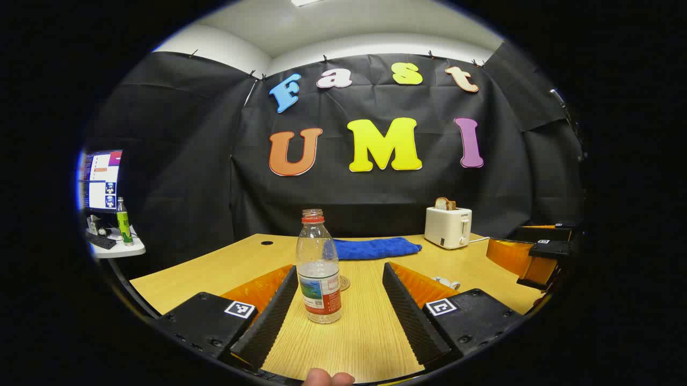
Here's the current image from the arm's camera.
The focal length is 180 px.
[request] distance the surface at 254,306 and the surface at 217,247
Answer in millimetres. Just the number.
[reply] 874
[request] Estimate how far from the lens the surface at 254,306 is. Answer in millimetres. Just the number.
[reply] 65
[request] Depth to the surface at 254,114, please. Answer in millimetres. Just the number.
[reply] 838
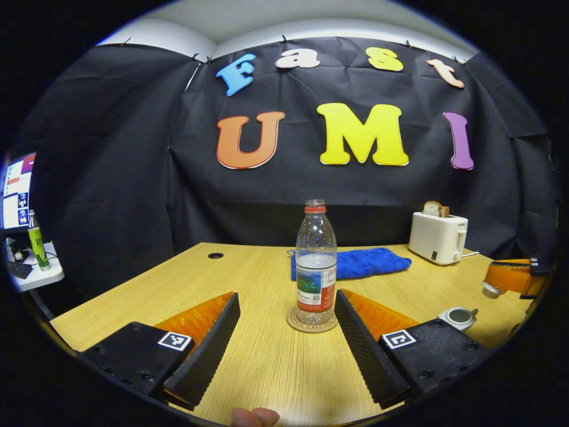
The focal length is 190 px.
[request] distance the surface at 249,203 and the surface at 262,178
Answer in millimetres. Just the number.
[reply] 113
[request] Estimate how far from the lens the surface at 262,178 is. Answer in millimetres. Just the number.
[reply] 656
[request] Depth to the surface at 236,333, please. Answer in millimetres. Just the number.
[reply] 217
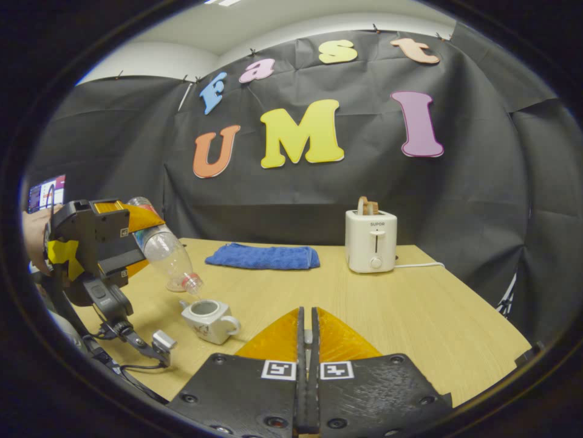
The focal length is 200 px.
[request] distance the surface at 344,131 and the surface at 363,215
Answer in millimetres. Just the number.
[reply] 386
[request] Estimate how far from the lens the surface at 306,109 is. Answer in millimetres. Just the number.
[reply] 745
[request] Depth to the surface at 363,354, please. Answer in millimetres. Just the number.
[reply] 71
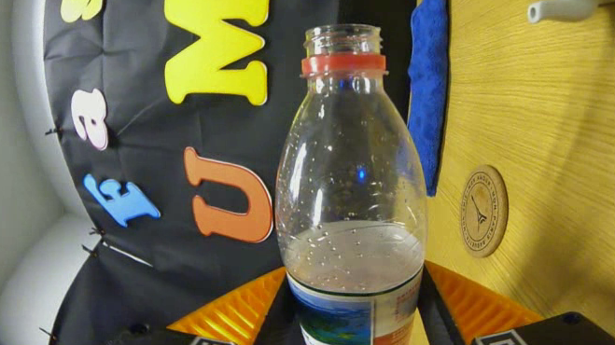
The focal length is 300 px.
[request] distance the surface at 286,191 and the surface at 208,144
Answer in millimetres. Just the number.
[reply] 677
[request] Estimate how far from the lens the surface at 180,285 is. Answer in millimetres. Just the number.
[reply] 933
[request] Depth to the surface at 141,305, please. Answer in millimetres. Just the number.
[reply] 862
